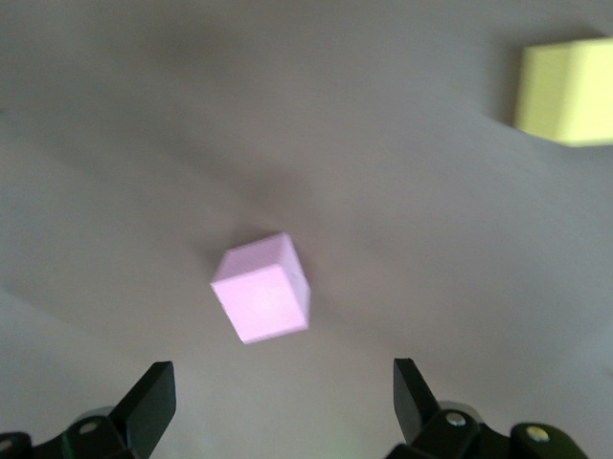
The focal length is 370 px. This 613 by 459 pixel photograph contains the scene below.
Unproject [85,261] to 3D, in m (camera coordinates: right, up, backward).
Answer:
(-0.220, -0.030, -0.363)

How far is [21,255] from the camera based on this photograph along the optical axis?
0.364m

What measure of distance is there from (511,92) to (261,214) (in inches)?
8.86

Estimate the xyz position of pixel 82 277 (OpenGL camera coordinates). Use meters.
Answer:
(-0.228, -0.047, -0.370)

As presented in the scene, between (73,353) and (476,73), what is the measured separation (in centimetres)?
48.5

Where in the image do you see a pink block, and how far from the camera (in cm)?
(261,290), 29.3 cm

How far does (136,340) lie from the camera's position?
1.306 feet

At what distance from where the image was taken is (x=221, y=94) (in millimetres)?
295

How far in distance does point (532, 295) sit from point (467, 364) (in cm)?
10.0

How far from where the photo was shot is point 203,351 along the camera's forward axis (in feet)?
1.310

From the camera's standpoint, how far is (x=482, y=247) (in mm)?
336

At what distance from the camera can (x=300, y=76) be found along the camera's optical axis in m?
0.287

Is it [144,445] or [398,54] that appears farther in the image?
[398,54]

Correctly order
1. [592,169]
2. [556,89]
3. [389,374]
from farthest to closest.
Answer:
[389,374] → [592,169] → [556,89]

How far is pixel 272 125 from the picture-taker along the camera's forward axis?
0.991 ft

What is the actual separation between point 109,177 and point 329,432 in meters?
0.370

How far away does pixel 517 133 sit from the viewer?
29.7cm

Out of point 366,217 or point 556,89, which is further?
point 366,217
